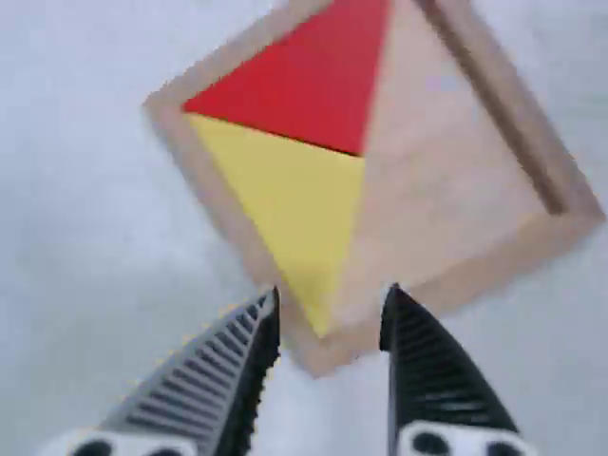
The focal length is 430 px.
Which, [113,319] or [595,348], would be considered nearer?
[595,348]

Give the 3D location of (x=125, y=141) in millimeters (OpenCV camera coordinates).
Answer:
(-76, -38, 186)

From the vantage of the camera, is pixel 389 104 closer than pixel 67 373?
Yes

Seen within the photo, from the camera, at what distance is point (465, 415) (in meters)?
0.08

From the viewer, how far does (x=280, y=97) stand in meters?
0.18

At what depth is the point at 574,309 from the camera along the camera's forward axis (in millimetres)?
171

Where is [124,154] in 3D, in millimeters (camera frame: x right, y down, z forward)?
(-77, -33, 186)

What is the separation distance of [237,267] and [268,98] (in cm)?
7.2

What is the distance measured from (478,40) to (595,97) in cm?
4.9

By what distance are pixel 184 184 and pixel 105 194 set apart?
0.118 ft

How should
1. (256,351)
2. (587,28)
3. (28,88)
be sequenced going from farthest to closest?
(28,88)
(587,28)
(256,351)

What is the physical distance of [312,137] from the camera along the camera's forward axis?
0.581 ft

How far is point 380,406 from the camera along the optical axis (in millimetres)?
182

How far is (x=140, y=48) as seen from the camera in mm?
182

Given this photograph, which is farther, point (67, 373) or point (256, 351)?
point (67, 373)

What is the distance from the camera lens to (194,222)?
0.606ft

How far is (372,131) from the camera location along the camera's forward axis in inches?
6.88

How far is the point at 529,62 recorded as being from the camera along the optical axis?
0.17 m

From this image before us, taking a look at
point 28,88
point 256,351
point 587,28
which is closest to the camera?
point 256,351

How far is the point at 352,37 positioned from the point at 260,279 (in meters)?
0.11

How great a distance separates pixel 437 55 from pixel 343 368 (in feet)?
0.44

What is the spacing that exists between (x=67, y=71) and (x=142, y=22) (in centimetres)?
4.0

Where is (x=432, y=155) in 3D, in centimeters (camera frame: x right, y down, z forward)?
(5.2, -3.0, 17.3)
